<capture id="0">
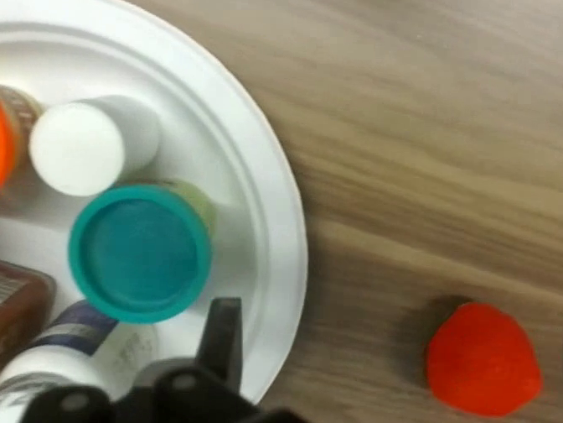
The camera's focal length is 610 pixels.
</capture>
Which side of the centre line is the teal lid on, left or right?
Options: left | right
left
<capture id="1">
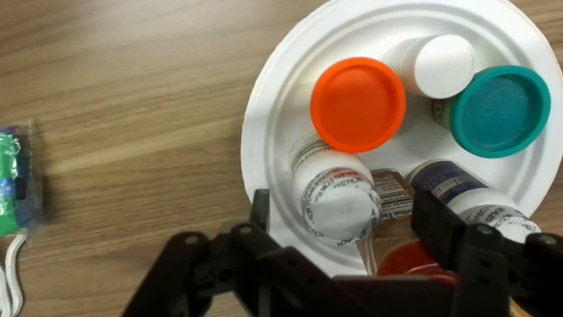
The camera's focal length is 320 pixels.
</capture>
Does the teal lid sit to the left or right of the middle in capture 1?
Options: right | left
right
